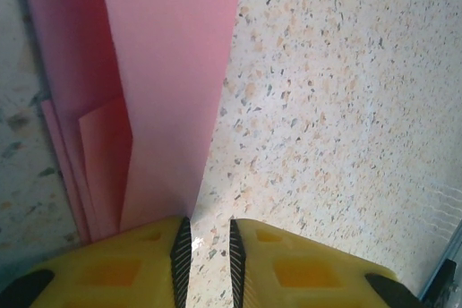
Measured along the approach axis, the fingertips are short of the paper at column 167, row 27 by 0.6 centimeters.
The planar move that aligns the end effector with the paper at column 167, row 27 is 0.9 centimeters left and 5.4 centimeters up.
